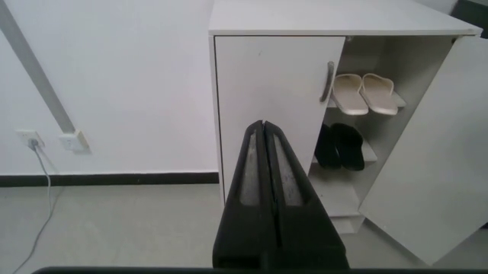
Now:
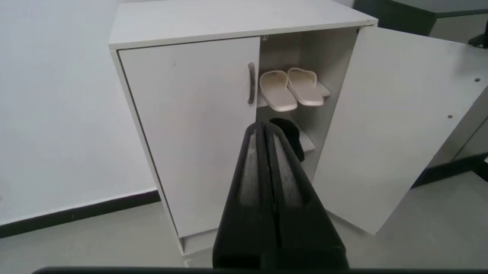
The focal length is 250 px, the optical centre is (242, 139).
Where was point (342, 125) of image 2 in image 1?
[414, 140]
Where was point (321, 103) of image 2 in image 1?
[395, 112]
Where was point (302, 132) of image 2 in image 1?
[365, 142]
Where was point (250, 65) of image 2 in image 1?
[330, 63]
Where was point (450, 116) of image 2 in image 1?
out of view
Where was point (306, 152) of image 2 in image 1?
[366, 162]
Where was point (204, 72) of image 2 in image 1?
[285, 65]
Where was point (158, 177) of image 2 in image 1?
[222, 161]
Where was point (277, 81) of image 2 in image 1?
[349, 84]
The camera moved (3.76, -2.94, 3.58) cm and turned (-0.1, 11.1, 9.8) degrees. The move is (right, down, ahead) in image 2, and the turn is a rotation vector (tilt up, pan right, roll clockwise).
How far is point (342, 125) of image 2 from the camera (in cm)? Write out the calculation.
Match in image 1: (414, 140)
Lens distortion: small
Corrected for the turn = (414, 140) rotated by (0.1, -11.1, -9.8) degrees = (348, 117)
Disparity in y = 117 - 125 = -8 px, too small to triangulate
Depth ≈ 76.1 cm
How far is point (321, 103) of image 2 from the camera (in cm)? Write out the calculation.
Match in image 1: (395, 112)
Lens distortion: small
Corrected for the turn = (395, 112) rotated by (0.1, -11.1, -9.8) degrees = (329, 94)
Disparity in y = 94 - 103 = -9 px, too small to triangulate
Depth ≈ 69.6 cm
